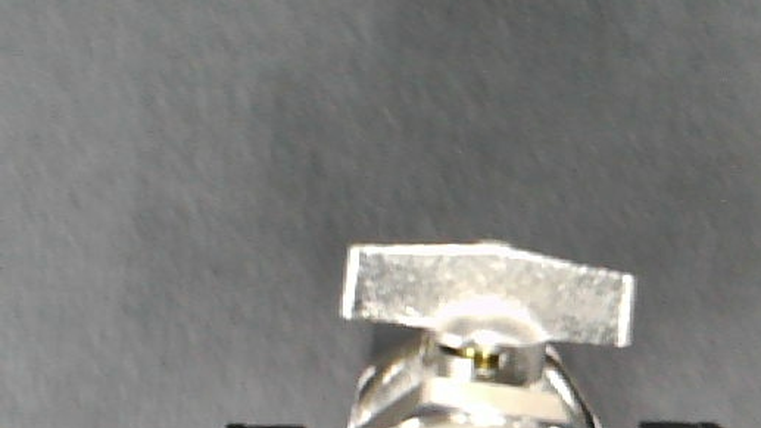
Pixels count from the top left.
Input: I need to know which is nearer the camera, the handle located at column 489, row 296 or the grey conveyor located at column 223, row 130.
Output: the handle
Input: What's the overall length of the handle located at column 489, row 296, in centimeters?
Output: roughly 5.0 cm
